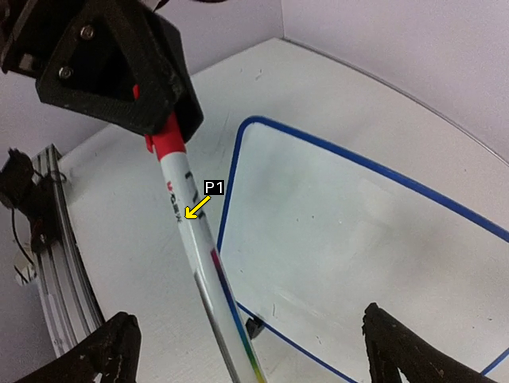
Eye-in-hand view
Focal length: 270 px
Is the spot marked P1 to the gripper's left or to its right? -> left
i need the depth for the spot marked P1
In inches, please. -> 3.6
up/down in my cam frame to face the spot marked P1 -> up
